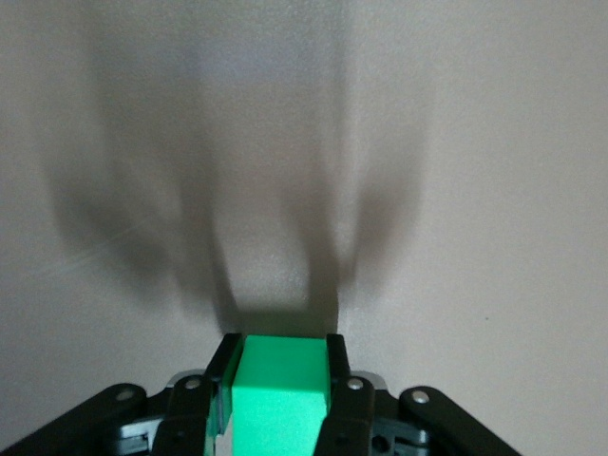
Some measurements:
Q: nearer the camera? the point at column 119, row 374 or the point at column 338, row 189
A: The point at column 338, row 189.
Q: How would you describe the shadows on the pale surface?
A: Several soft, blurry shadows overlap and spread out from the gripper toward the top of the photo.
Q: Work out how far the point at column 280, row 350 is from the camera's viewpoint. Give it in centimetres.
A: About 14.9 centimetres.
Q: Which one is closer up, the point at column 282, row 347 or the green cube @ column 280, row 389?
A: The green cube @ column 280, row 389.
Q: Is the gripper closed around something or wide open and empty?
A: Closed around something
Q: How long would a straight line from the green cube @ column 280, row 389 to the point at column 365, row 323 be? Give it in centimetres.
A: About 5.0 centimetres.
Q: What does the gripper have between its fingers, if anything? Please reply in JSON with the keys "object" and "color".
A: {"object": "block", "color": "green"}
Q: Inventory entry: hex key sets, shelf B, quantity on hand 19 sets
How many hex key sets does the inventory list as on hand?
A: 19 sets
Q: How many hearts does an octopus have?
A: An octopus has three hearts.
